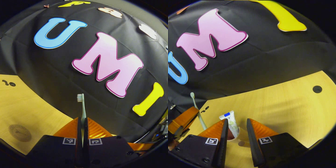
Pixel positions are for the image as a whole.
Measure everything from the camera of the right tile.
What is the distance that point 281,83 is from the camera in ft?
1.535

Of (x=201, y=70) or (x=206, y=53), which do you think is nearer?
(x=206, y=53)

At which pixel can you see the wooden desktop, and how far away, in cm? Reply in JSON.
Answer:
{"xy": [284, 109], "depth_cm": 30.2}

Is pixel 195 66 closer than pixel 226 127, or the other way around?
pixel 226 127

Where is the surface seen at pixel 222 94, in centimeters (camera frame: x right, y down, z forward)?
(-25.0, 10.2, 60.3)

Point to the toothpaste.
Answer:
(231, 121)

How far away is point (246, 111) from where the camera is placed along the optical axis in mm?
394

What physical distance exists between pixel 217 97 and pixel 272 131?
68.7 cm

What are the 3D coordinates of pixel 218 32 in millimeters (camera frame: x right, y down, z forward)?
(-133, -278, 241)

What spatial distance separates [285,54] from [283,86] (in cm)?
21.6

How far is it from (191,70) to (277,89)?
23.47 inches

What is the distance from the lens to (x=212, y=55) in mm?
328

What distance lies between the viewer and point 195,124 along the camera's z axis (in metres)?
0.440

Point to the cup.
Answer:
(235, 139)

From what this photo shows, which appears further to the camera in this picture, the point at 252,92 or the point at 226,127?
the point at 252,92

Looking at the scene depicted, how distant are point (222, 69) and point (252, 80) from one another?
0.198 meters

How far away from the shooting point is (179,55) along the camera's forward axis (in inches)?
11.18

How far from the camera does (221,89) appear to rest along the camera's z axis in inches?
21.06

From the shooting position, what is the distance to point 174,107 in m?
0.571

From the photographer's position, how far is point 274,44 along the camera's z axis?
296 millimetres
